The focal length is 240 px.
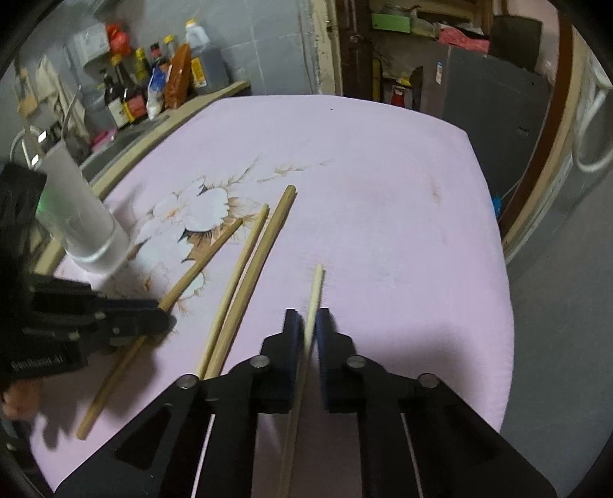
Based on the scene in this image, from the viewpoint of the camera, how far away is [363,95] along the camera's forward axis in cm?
101.2

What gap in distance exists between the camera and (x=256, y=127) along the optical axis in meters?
0.271

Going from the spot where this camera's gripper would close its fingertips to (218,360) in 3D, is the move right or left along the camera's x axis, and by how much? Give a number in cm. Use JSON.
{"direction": "left", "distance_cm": 4.8}

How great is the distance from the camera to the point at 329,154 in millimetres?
215

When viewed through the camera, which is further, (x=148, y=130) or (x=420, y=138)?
(x=148, y=130)

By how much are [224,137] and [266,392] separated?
302 millimetres

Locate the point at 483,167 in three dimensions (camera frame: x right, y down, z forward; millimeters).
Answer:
(790, -389, 762)

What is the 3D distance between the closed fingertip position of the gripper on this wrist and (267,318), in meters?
0.022

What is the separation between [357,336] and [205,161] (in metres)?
0.244

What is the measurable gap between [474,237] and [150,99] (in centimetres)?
77.6

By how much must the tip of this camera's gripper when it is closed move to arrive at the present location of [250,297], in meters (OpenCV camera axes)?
(-0.034, -0.011, 0.011)

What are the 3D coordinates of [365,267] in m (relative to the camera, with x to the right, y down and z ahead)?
(0.037, 0.007, 0.140)

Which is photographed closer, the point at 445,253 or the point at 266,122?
the point at 445,253

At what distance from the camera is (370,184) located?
184 millimetres

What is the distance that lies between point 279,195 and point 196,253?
0.081 metres

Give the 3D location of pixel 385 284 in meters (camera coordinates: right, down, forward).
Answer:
(0.047, 0.017, 0.132)

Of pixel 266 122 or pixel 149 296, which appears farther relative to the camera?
pixel 266 122

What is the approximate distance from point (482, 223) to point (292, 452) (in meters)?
0.200

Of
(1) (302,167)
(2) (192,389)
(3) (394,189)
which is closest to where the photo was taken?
(2) (192,389)

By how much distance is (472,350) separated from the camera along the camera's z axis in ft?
0.321

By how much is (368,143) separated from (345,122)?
2.18 inches

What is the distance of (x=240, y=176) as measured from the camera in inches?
8.31

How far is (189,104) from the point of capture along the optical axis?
0.474 metres

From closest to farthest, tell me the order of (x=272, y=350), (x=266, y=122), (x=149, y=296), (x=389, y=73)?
1. (x=272, y=350)
2. (x=149, y=296)
3. (x=266, y=122)
4. (x=389, y=73)

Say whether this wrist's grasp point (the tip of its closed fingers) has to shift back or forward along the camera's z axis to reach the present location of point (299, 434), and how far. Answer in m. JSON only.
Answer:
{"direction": "back", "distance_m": 0.039}

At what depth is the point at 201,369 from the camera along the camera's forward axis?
11.2 cm

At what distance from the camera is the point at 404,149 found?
0.212 m
